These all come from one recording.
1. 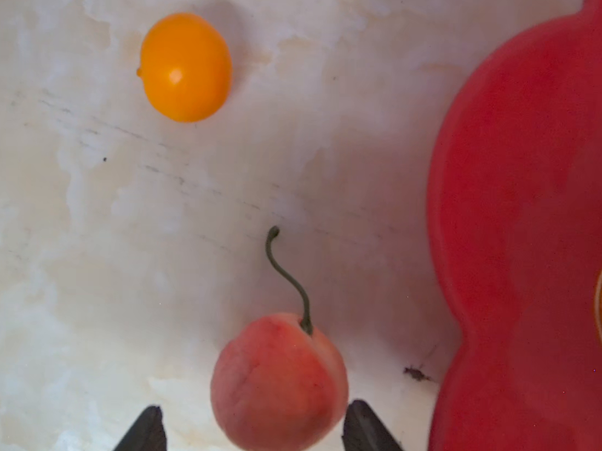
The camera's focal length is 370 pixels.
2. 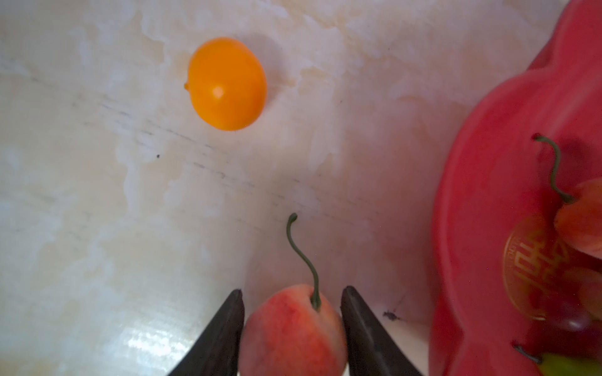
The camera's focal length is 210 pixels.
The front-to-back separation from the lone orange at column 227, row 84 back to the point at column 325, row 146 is 0.034 meters.
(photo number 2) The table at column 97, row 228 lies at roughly 0.093 meters from the camera.
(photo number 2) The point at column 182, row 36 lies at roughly 0.102 meters from the camera.
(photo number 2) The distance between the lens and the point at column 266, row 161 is 0.107 meters.
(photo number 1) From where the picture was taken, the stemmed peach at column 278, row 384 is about 0.102 meters away.
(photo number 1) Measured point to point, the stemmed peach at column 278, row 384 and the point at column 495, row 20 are 0.159 meters apart.
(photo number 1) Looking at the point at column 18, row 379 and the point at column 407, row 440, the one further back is the point at column 407, row 440.
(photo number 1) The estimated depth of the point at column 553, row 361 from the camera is 0.157 meters.
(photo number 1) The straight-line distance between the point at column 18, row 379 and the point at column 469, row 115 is 0.168 meters.
